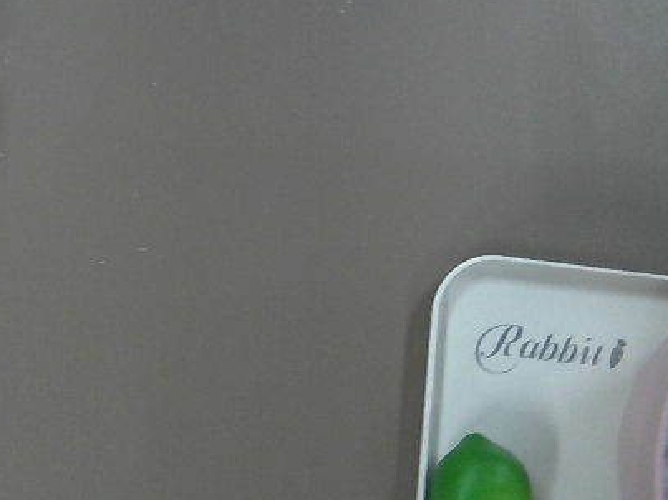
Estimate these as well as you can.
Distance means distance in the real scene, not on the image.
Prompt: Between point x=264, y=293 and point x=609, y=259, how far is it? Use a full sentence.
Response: The estimated distance from point x=264, y=293 to point x=609, y=259 is 19.8 centimeters.

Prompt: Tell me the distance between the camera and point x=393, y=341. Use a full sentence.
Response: Judging by eye, point x=393, y=341 is 41.8 centimeters from the camera.

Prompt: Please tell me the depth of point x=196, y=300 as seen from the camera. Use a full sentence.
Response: In this image, the depth of point x=196, y=300 is roughly 40.3 centimeters.

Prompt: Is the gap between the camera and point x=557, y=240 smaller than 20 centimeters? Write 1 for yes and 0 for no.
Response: 0

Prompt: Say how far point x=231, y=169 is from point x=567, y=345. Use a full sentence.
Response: The actual distance between point x=231, y=169 and point x=567, y=345 is close to 20.9 centimeters.

